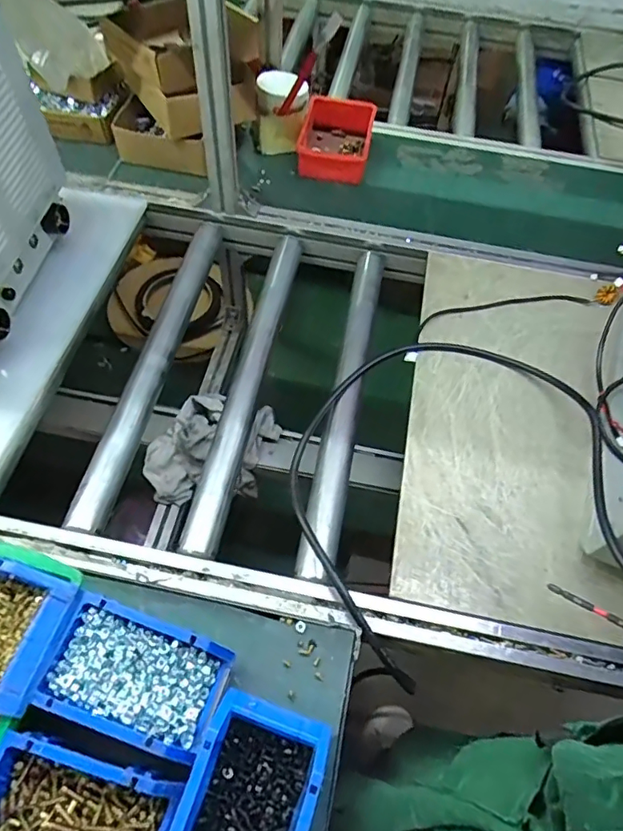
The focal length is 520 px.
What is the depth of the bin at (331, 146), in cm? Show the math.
Opposite edges: (341, 99), (327, 182)
Physical size ≈ 16.6 cm
Size in pixels = √((341 − 327)² + (182 − 99)²) = 84 px
Depth = focal length × physical size / size in pixels = 520 × 16.6 / 84 = 102.8 cm
